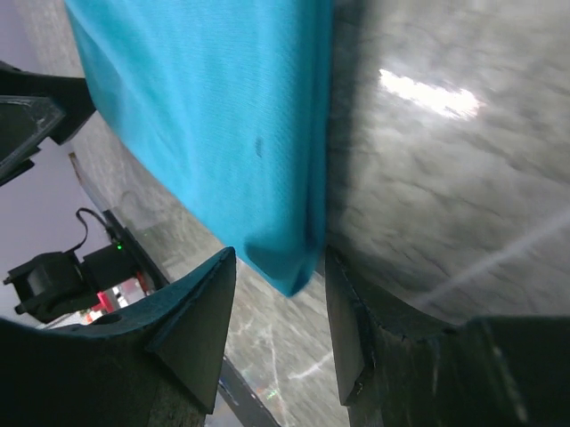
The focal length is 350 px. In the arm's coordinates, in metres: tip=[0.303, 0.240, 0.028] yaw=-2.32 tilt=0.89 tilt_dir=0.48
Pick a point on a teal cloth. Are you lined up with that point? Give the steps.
Teal cloth: at (210, 88)
Where the gripper would land if it went straight down: (279, 255)
Offset right in the image ≈ -0.040 m
Offset up in the image ≈ 0.062 m
Image right, in the arm's axes = (cos(yaw), sin(yaw)) = (cos(-2.32), sin(-2.32)) = (-0.681, -0.732)
Image up, in the arm's axes = (-sin(yaw), cos(yaw)) = (0.732, -0.681)
Move = offset right × image right + offset up × image up = -0.040 × (-0.681, -0.732) + 0.062 × (0.732, -0.681) = (0.073, -0.013) m
Goal = tip + move = (0.303, 0.240) + (0.073, -0.013) = (0.376, 0.227) m
Length of the move = √(0.073² + (-0.013)²) = 0.074 m
Lined up (within 0.02 m)? 0.074 ≥ 0.02, so no
